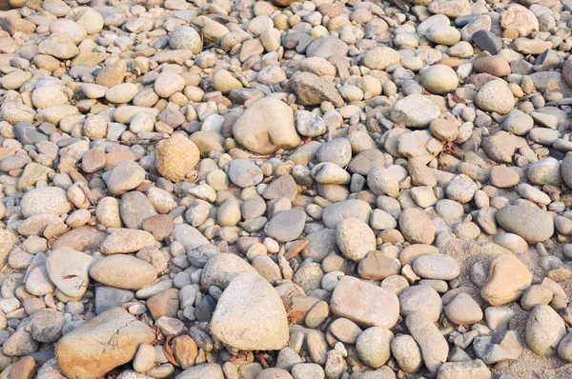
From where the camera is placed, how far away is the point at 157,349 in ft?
8.66

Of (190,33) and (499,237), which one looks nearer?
(499,237)

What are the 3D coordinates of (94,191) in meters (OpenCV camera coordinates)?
(-1.27, 0.02, 3.62)

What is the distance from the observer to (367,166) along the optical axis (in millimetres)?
3625

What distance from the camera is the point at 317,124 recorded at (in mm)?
3938

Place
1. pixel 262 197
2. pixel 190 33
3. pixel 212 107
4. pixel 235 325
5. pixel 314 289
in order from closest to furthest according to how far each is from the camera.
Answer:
1. pixel 235 325
2. pixel 314 289
3. pixel 262 197
4. pixel 212 107
5. pixel 190 33

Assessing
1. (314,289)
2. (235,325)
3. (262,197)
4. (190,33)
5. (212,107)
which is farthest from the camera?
(190,33)

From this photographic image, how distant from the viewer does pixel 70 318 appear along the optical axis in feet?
9.41

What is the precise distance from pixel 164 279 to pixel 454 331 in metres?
1.57

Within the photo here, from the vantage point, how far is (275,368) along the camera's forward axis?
2.52 m

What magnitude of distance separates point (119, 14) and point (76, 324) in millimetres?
3841

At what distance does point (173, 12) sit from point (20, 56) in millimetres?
1595

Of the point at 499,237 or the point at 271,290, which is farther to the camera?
the point at 499,237

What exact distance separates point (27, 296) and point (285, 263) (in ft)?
4.69

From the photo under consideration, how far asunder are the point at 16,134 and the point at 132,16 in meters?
2.14

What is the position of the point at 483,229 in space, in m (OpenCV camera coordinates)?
(1.19, 0.24, 3.29)

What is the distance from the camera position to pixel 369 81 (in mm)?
4426

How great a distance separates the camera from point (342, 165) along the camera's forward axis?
366cm

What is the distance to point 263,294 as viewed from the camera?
2629 mm

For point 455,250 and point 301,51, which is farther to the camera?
point 301,51

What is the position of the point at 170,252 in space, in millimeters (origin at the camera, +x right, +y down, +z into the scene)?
(-682, 373, 3219)

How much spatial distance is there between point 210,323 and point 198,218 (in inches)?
37.5

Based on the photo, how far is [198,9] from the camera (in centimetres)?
584
